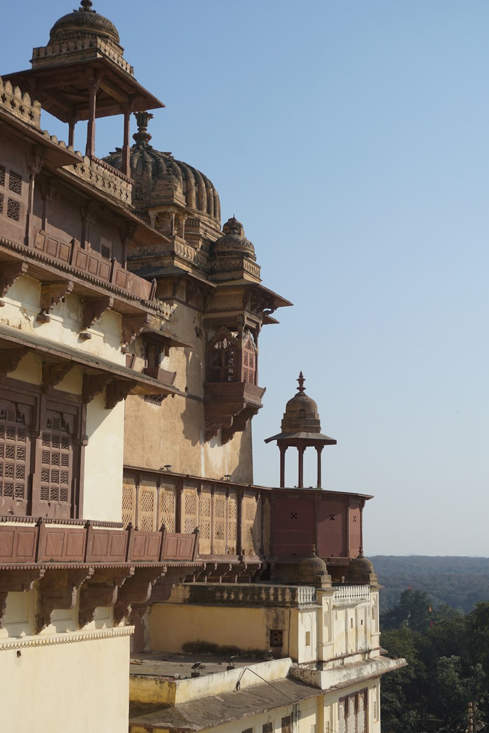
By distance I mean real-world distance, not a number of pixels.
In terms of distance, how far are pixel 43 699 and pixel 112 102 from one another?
13.6m

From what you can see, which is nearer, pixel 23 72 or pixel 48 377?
pixel 48 377

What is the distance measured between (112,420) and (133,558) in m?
2.86

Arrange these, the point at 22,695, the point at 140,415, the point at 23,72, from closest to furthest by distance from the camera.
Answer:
1. the point at 22,695
2. the point at 23,72
3. the point at 140,415

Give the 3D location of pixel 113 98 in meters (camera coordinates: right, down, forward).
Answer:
(-2.99, -6.11, 22.14)

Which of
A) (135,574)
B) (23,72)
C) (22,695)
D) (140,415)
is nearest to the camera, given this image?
(22,695)

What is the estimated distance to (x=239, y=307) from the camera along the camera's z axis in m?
31.8

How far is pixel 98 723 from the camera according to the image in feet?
54.0

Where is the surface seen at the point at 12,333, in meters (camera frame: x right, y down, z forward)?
(-3.48, -0.49, 14.62)

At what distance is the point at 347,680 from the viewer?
27.3 m

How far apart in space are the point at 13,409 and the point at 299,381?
74.4ft

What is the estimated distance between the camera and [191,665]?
23.7 m

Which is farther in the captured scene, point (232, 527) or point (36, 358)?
point (232, 527)

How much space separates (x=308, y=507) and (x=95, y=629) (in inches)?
662

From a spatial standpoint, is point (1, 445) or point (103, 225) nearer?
point (1, 445)

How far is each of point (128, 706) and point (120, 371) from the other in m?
6.21

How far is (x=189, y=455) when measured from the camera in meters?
30.4

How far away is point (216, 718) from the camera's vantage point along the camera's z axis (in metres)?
20.0

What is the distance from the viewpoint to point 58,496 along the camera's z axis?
16559mm

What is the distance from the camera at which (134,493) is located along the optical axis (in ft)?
84.4

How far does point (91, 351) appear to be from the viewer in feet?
57.9

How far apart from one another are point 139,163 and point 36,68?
14.2m

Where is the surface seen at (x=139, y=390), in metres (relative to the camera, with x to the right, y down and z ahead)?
(-2.09, 0.47, 19.48)
